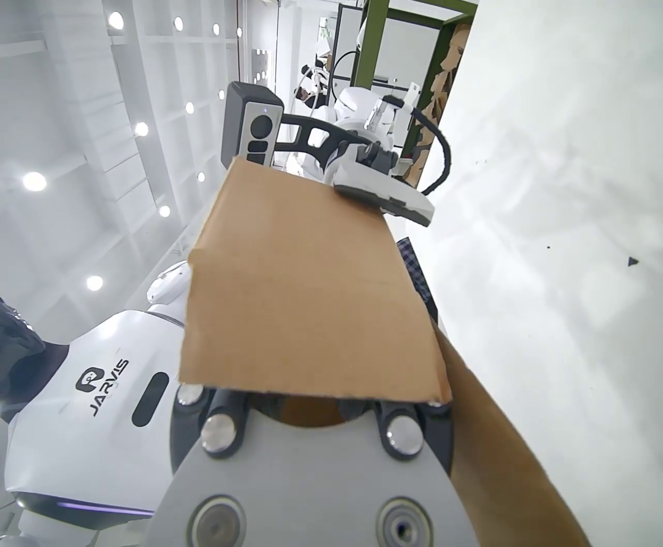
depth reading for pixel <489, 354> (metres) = 0.319
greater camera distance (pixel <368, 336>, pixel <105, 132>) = pixel <105, 132>
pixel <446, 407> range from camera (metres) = 0.067
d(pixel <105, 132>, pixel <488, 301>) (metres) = 5.466
